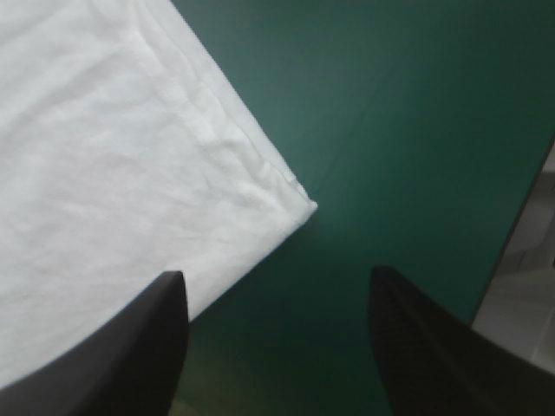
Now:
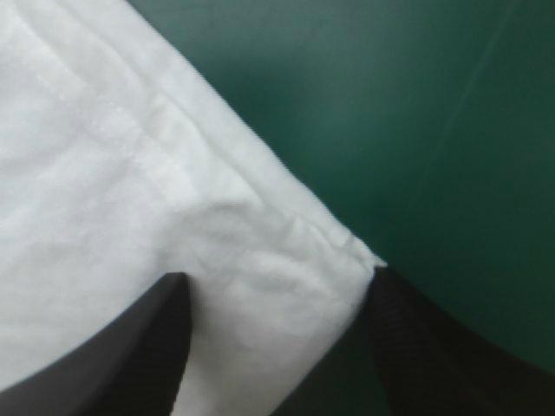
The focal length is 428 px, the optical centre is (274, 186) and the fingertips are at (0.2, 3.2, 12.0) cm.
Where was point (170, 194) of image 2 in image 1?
[198, 135]
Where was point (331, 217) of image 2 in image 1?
[285, 165]
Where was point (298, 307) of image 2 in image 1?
[260, 217]
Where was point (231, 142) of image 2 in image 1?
[237, 113]
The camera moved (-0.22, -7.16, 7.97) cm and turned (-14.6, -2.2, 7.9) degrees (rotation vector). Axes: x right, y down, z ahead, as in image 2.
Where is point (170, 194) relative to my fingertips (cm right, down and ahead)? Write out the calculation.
In image 1: (198, 135)
Lens distortion: small
Corrected for the turn = (198, 135) rotated by (14.6, 2.2, -7.9) degrees = (196, 30)
Parallax in y = 30 - 194 = -164 px
Pixels from centre = 30 - 186 = -156 px
Depth = (focal length * move down - pixels from centre * move ahead) / parallax = (428 * (-7.16) - (-156) * 7.97) / (-164) = (-3064.48 - (-1243.32)) / (-164) = -1821.16 / (-164) = 11.1 cm
Right of the camera = (x - centre x) * depth / focal length = (170 - 274) * 11.1 / 428 = -2.7 cm
Down from the camera = (y - centre y) * depth / focal length = (194 - 186) * 11.1 / 428 = 0.2 cm
From the fingertips = (right, down, depth) - fingertips = (-2.7, 0.2, 11.1) - (0.2, 3.2, 12.0) = (-2.9, -3.0, -0.9) cm
If I closed now, would that point be between the fingertips? no
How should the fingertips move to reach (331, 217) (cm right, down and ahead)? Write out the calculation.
In image 1: (285, 165)
Lens distortion: small
Corrected for the turn = (285, 165) rotated by (14.6, 2.2, -7.9) degrees = (291, 49)
Parallax in y = 49 - 217 = -168 px
Pixels from centre = 49 - 186 = -137 px
Depth = (focal length * move down - pixels from centre * move ahead) / parallax = (428 * (-7.16) - (-137) * 7.97) / (-168) = (-3064.48 - (-1091.89)) / (-168) = -1972.59 / (-168) = 11.7 cm
Right of the camera = (x - centre x) * depth / focal length = (331 - 274) * 11.7 / 428 = 1.6 cm
Down from the camera = (y - centre y) * depth / focal length = (217 - 186) * 11.7 / 428 = 0.8 cm
From the fingertips = (right, down, depth) - fingertips = (1.6, 0.8, 11.7) - (0.2, 3.2, 12.0) = (1.4, -2.4, -0.3) cm
If I closed now, would that point be between the fingertips? no
